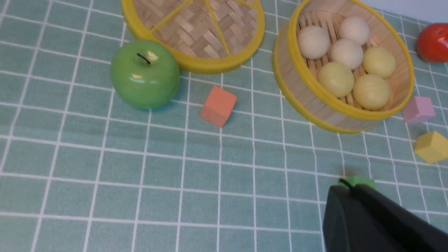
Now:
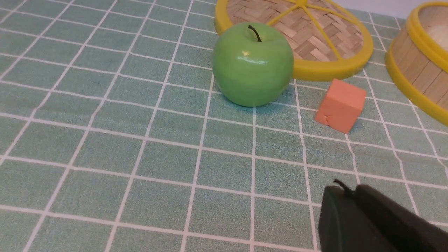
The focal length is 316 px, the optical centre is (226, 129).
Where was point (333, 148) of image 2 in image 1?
[207, 141]
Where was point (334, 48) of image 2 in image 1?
[225, 44]
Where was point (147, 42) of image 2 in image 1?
[54, 33]
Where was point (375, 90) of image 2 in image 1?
[255, 81]
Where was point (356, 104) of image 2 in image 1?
[226, 112]
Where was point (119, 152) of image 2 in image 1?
[37, 158]
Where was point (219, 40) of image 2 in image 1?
[116, 62]
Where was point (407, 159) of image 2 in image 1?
[260, 147]
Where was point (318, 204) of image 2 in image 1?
[187, 189]
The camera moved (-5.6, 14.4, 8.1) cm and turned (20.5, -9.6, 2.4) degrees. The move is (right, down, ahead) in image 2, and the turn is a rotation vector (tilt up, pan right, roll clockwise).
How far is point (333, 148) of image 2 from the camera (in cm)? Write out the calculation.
Match in image 1: (207, 141)
Lens distortion: small
Without the rotation = (207, 141) rotated by (-20.5, 9.6, -2.4) degrees = (264, 261)
Shift in y = 261 - 148 = 113 px
Pixels from centre = 261 - 129 = 132 px
Depth = (focal length * move down - pixels from centre * move ahead) / shift = (316 * 14.4 - 132 * 8.1) / 113 = (4550.4 - 1069.2) / 113 = 3481.2 / 113 = 30.8 cm
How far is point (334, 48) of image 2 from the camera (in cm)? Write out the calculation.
Match in image 1: (225, 44)
Lens distortion: small
Without the rotation = (225, 44) rotated by (-20.5, 9.6, -2.4) degrees = (277, 158)
Shift in y = 158 - 48 = 110 px
Pixels from centre = 158 - 129 = 29 px
Depth = (focal length * move down - pixels from centre * move ahead) / shift = (316 * 14.4 - 29 * 8.1) / 110 = (4550.4 - 234.9) / 110 = 4315.5 / 110 = 39.2 cm
